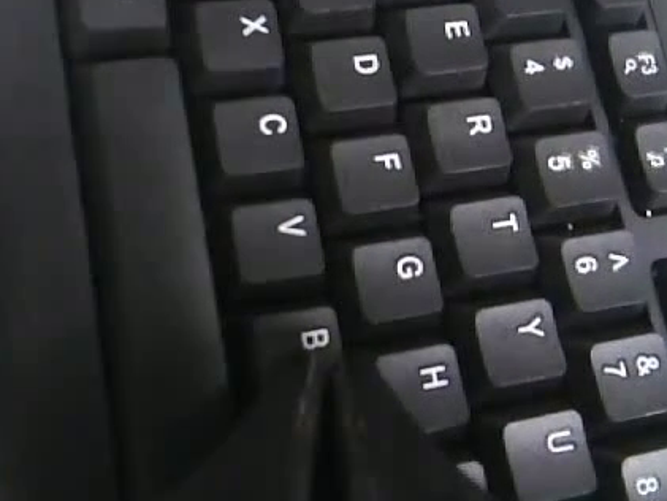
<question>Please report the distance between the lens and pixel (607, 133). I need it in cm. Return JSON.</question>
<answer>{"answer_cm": 15.1}</answer>
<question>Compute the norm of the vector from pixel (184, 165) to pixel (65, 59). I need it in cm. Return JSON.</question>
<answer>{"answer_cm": 2.9}</answer>
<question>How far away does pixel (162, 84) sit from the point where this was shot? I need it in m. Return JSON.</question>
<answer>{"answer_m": 0.133}</answer>
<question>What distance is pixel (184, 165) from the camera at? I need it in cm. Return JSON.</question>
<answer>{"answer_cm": 13.1}</answer>
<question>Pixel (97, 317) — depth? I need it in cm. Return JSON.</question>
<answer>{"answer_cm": 12.6}</answer>
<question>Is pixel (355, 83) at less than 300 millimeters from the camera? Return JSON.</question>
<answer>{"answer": true}</answer>
